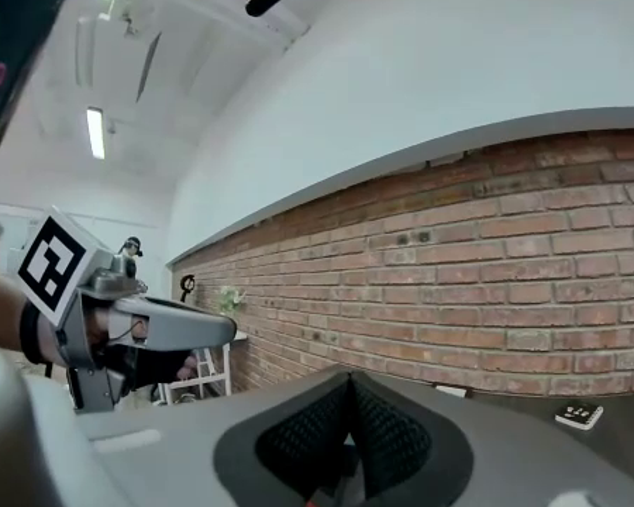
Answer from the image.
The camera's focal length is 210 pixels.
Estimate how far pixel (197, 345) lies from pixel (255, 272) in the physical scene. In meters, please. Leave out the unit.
1.18

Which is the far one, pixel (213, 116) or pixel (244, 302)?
pixel (213, 116)

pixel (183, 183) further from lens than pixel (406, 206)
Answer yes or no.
yes

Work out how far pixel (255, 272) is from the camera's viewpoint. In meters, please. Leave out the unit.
1.29

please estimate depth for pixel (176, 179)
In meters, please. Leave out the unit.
3.50

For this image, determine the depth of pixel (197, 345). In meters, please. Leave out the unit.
0.15

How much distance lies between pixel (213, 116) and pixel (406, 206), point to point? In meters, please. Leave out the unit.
2.97

